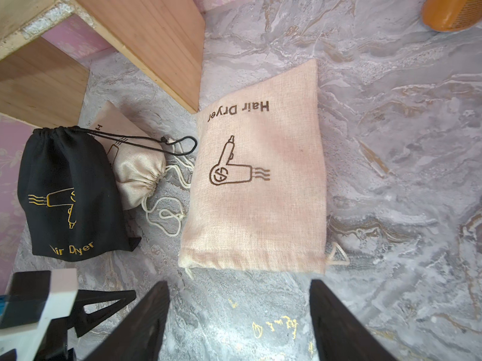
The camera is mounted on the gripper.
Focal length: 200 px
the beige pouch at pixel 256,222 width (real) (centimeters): 15.8
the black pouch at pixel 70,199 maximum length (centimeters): 19.7
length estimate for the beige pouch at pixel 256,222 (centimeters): 22.5
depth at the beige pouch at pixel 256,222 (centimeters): 22.3
